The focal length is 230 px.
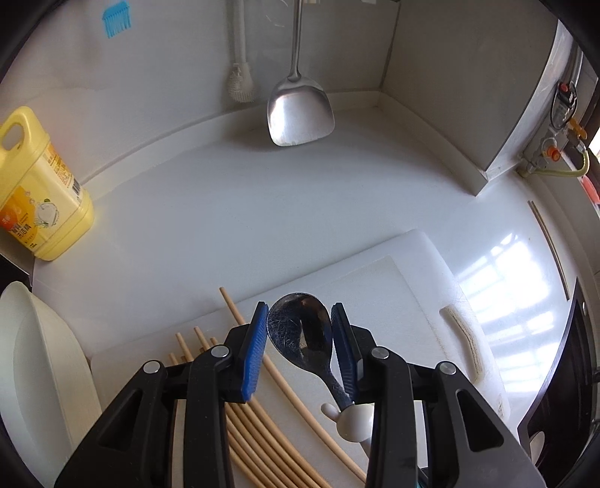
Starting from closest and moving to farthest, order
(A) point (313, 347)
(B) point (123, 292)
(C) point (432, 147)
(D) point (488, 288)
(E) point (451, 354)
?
(A) point (313, 347) < (E) point (451, 354) < (B) point (123, 292) < (D) point (488, 288) < (C) point (432, 147)

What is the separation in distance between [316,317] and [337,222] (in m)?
0.147

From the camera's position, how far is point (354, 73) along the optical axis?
308 mm

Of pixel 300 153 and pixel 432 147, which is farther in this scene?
pixel 432 147

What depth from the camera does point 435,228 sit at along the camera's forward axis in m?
0.242

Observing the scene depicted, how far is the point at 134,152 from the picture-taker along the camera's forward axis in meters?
0.242

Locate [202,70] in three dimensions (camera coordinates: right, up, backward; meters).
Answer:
(-0.126, 0.233, -0.210)

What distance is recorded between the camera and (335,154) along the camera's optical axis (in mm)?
292

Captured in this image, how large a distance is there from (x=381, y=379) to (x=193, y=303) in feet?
0.570

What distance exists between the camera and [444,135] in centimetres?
29.1

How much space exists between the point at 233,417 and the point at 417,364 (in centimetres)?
15.7

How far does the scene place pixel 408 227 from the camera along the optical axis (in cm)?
23.9

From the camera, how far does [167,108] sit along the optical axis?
23.0 centimetres

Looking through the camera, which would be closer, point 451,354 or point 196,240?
point 451,354

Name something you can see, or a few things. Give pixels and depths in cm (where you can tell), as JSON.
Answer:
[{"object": "yellow detergent jug", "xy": [38, 188]}, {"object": "white brush", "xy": [240, 83], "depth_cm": 24.0}, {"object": "steel spatula", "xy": [298, 109], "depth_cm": 24.9}, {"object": "white cutting board", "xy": [405, 285], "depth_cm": 19.8}, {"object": "white bowl", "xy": [41, 360]}, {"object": "steel bowl", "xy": [300, 330], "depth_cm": 10.4}]

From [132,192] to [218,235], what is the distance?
6.53 inches

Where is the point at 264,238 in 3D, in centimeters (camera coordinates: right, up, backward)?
(-3.4, 1.1, -22.3)

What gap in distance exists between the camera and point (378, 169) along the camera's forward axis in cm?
28.4
